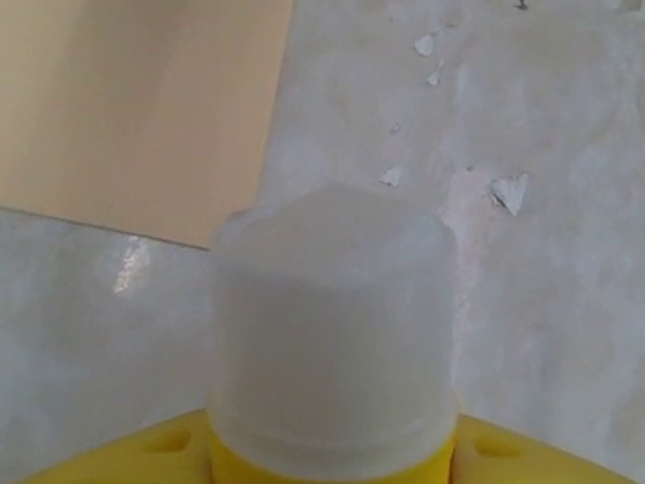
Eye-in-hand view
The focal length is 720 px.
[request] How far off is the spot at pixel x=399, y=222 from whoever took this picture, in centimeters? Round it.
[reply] roughly 7 cm
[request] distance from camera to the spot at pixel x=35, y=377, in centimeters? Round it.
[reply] roughly 19 cm
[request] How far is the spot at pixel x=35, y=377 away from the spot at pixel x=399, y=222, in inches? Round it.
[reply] roughly 6 in
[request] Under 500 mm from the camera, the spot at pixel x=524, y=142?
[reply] yes
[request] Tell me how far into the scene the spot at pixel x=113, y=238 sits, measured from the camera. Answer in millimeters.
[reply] roughly 201 mm
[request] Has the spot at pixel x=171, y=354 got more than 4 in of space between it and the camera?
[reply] yes
